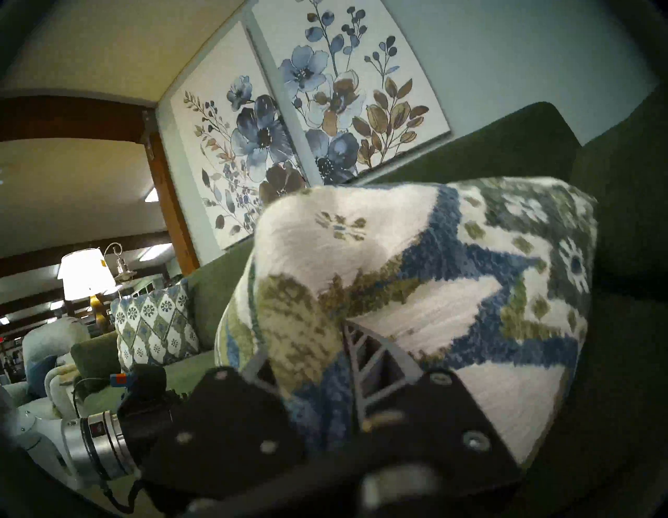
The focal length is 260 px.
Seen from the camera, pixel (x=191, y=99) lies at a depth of 1.56 metres.
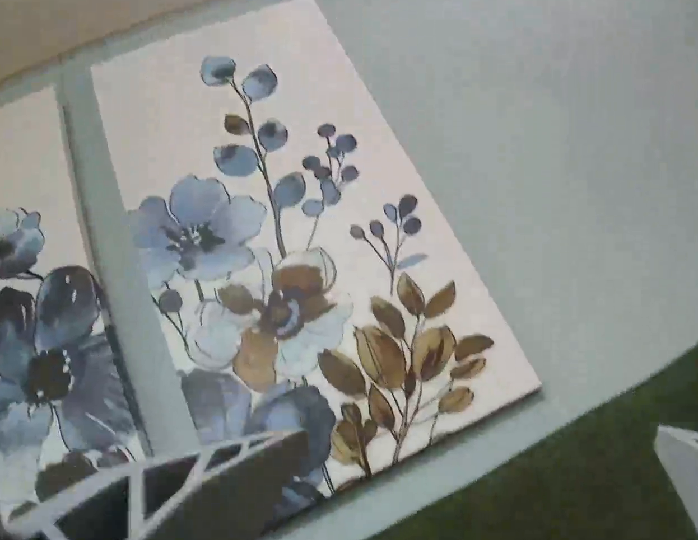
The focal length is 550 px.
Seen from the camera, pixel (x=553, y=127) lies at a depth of 1.29 metres.
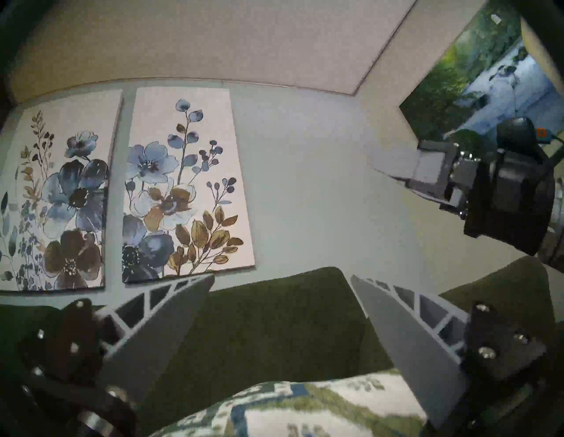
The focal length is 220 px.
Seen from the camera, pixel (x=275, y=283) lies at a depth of 0.75 metres.
